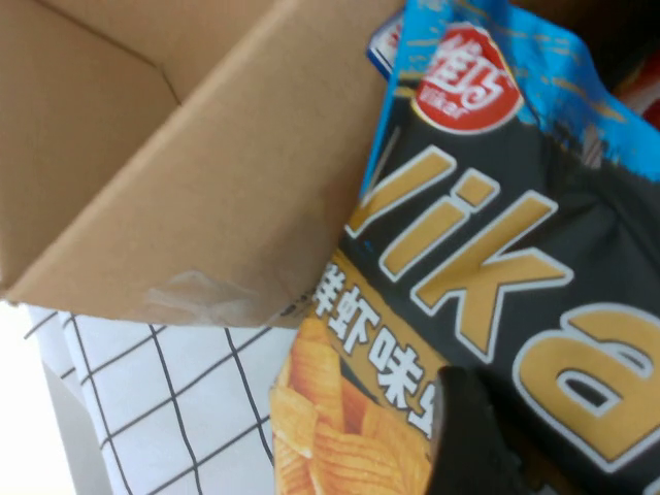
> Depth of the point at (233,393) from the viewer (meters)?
approx. 0.331 meters
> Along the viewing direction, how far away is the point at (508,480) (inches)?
approx. 2.9 inches
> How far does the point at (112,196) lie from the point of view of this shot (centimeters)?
approx. 15.8 centimeters
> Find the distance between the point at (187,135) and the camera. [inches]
approx. 6.1 inches
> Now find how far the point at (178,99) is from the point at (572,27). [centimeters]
approx. 23.2 centimeters
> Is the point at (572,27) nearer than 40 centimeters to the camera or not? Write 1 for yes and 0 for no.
1
